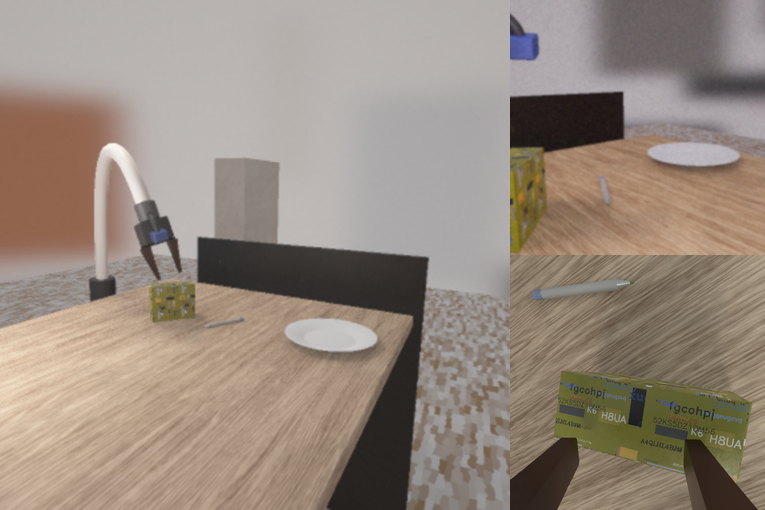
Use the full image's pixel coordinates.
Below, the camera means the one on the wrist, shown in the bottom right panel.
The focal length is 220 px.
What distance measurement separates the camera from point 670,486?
0.704 ft

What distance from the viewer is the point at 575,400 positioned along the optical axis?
0.137 meters

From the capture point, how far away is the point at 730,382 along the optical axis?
0.643ft

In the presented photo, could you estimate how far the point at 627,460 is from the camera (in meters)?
0.228

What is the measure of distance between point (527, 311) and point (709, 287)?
0.205 metres

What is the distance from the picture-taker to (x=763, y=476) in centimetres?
18.9

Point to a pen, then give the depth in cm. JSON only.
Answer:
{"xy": [580, 289], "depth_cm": 22.9}

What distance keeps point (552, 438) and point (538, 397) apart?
5.1cm

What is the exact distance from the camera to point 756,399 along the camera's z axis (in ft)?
0.622

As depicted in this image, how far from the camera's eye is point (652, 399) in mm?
122

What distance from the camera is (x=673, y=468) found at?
0.119 metres

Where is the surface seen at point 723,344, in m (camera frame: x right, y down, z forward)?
(0.079, -0.035, 0.197)

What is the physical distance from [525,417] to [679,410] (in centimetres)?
21.8

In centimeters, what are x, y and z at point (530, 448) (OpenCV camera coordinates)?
(-12.9, 8.0, 26.6)

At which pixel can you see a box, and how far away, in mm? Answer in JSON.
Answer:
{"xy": [651, 418], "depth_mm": 123}
